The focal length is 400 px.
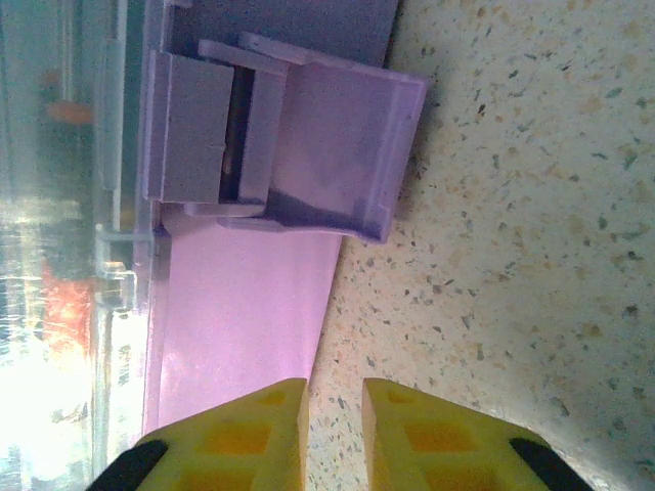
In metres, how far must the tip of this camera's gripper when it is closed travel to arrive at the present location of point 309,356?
0.07

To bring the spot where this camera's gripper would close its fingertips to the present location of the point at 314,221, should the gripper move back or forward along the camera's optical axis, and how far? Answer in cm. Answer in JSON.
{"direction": "forward", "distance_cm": 2.6}

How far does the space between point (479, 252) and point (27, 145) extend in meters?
0.11

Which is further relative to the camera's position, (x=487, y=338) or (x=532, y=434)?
(x=487, y=338)

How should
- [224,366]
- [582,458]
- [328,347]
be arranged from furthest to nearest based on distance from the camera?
[328,347] → [224,366] → [582,458]

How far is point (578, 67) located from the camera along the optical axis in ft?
0.28

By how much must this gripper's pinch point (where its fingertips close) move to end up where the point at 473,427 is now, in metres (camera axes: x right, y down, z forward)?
(0.023, -0.005, -0.026)

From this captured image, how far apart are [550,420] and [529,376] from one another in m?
0.01

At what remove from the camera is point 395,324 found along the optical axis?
130mm

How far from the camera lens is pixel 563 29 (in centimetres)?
8.6

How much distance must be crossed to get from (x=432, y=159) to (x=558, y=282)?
0.05 meters

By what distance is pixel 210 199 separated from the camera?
0.09 metres

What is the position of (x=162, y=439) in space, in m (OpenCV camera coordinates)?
(-0.027, 0.031, 0.064)

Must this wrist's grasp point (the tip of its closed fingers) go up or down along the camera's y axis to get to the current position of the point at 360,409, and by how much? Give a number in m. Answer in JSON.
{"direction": "down", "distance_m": 0.024}

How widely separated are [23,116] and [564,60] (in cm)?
11.6

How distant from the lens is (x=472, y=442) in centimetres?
6.5

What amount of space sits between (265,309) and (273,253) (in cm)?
2.1

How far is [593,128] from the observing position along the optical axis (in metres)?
0.08

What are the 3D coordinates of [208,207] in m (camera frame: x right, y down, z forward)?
(-0.028, -0.010, 0.094)

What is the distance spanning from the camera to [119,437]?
12.1cm

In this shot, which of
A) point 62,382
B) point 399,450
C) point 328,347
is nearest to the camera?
point 399,450

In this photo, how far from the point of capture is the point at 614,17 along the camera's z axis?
79 mm

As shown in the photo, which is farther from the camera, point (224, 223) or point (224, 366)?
point (224, 366)

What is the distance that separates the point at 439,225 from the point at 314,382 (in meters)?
0.09

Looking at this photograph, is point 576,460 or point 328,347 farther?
point 328,347

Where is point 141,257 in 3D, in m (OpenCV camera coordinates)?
(-0.046, 0.002, 0.098)

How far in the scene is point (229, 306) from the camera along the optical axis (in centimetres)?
12.4
